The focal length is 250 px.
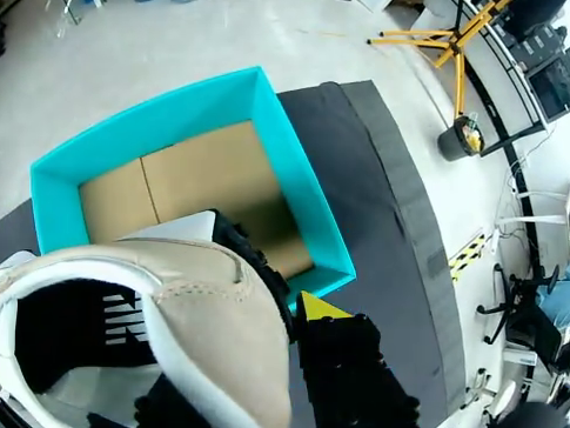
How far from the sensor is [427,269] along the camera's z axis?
459mm

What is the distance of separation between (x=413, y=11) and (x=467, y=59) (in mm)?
813

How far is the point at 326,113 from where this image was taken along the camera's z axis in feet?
1.496

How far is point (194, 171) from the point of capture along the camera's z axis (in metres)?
0.385

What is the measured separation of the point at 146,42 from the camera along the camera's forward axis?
1174mm

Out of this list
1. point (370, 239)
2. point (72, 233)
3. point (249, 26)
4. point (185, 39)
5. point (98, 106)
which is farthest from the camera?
point (249, 26)

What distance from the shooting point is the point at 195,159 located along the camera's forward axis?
0.388 meters

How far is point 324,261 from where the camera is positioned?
347 millimetres

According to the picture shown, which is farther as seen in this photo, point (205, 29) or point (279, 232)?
point (205, 29)

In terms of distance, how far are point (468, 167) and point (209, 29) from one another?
215.8 centimetres

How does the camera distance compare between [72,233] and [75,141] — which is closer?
[75,141]

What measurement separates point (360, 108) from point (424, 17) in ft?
6.929

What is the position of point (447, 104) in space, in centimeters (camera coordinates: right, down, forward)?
(136.0, -89.2, 158.3)

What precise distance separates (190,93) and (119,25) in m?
1.917

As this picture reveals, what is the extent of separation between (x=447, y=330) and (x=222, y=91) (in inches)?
26.65

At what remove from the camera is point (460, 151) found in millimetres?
1302

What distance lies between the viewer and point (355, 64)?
144.2 centimetres

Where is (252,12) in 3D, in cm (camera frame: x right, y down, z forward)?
(-23.2, -146.9, 135.2)

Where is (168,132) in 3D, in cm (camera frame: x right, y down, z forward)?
(-18.1, -12.6, 33.9)

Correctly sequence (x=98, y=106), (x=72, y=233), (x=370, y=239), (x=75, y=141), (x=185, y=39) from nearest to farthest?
(x=75, y=141)
(x=72, y=233)
(x=370, y=239)
(x=98, y=106)
(x=185, y=39)

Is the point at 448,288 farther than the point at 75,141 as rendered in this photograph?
Yes

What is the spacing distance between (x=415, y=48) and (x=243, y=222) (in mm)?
2296

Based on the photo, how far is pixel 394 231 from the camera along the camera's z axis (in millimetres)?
451
